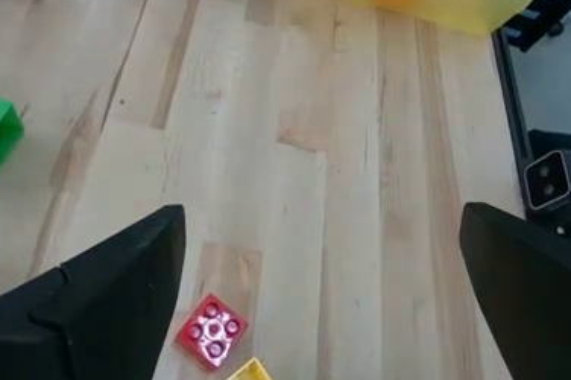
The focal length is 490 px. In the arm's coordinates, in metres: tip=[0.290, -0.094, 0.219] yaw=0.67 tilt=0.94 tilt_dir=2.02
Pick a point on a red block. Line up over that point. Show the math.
Red block: at (213, 329)
Spot straight below the gripper: (196, 357)
Gap right in the picture ≈ 0.009 m
Gap up in the picture ≈ 0.016 m
Picture right, in the arm's axes = (cos(yaw), sin(yaw)) = (cos(0.67), sin(0.67)) = (0.784, 0.621)
Picture up, in the arm's axes = (-sin(yaw), cos(yaw)) = (-0.621, 0.784)
Move = gap right × picture right + gap up × picture up = 0.009 × (0.784, 0.621) + 0.016 × (-0.621, 0.784) = (-0.003, 0.018) m
Goal = tip + move = (0.290, -0.094) + (-0.003, 0.018) = (0.287, -0.076) m
Distance to move = √((-0.003)² + 0.018²) = 0.018 m
Lined up already (within 0.02 m)? 0.018 < 0.02, so yes
